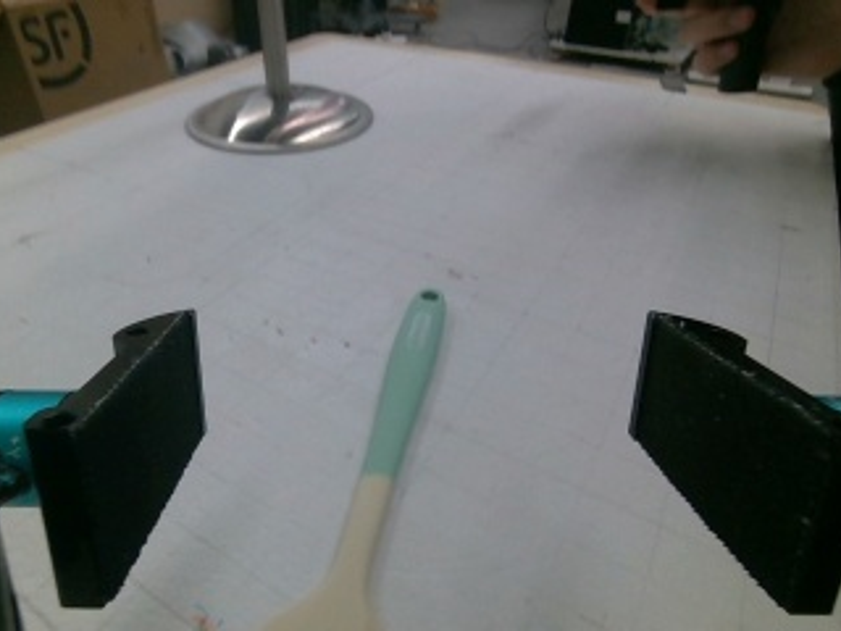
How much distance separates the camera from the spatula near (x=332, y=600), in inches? 6.2
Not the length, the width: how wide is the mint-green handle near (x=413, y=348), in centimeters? 1.6
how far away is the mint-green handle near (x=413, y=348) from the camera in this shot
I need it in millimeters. 231
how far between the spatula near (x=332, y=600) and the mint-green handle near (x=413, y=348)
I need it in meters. 0.103
